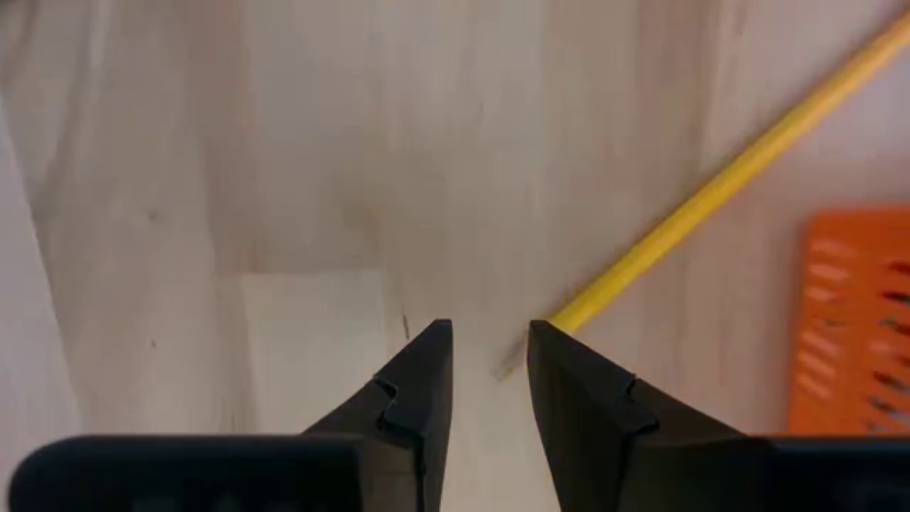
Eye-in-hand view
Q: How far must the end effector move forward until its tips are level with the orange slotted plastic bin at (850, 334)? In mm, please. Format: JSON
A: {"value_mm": 12}
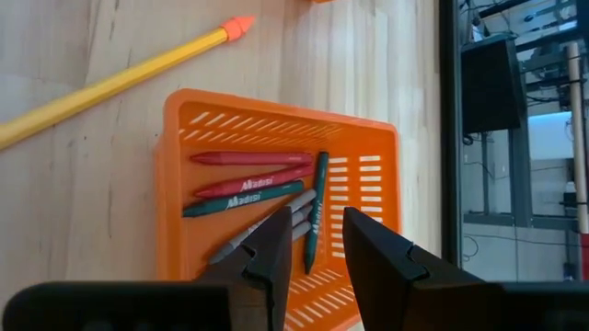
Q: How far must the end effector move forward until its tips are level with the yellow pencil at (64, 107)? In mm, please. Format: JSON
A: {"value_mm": 28}
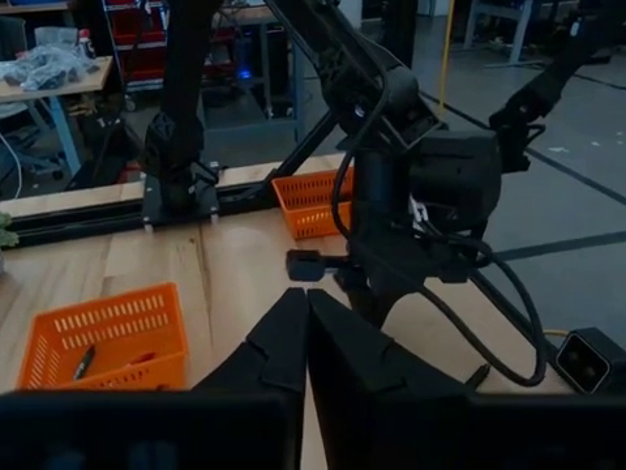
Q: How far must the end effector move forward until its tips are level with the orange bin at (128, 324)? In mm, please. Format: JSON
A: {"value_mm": 329}
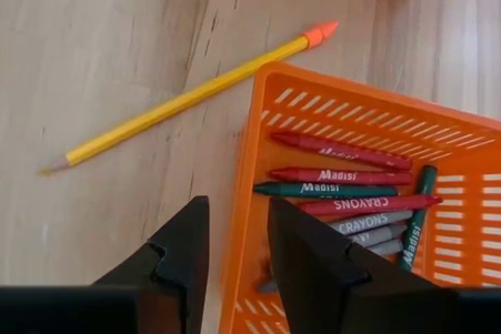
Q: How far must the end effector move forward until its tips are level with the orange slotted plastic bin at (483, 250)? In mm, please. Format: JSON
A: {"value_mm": 62}
